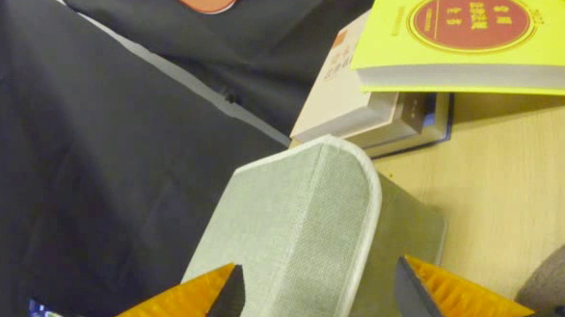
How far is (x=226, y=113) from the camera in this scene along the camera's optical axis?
1018 mm

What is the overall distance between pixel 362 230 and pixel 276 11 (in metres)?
0.61

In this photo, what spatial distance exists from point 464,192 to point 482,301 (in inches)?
9.50

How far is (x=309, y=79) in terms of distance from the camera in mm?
785

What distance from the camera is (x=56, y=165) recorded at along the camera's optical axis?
85.3 cm

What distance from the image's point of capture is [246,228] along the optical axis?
9.68 inches

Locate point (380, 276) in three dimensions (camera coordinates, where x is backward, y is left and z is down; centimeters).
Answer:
(-21.1, -7.1, 10.3)

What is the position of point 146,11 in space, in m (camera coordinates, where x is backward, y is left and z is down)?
(-0.792, 0.439, -0.509)

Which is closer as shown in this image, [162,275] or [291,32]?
[291,32]

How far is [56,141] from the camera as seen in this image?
0.86 metres

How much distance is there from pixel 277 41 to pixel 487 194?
62.5 centimetres

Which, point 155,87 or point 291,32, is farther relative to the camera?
point 155,87

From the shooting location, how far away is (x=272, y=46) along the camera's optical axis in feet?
2.40

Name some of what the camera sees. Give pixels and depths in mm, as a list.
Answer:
- grey-green fabric storage box [304, 268]: 182 mm
- yellow book [487, 39]: 226 mm

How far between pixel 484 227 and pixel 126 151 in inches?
38.76

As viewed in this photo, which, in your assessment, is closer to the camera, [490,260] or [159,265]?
[490,260]

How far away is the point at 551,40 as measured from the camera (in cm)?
18.6

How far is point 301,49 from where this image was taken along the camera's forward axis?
2.303ft
